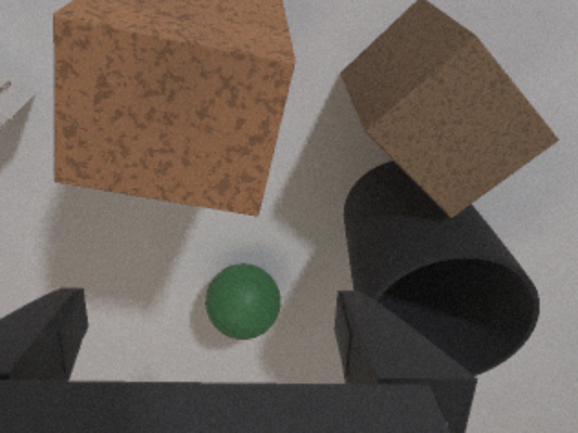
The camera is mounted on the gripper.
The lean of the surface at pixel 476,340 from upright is 2 degrees.
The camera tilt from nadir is 32 degrees.
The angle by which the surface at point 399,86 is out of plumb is 0 degrees.
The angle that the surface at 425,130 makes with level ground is 0 degrees.
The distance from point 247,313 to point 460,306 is 0.141 meters.
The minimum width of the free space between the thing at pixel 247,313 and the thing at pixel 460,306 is 0.059 meters.
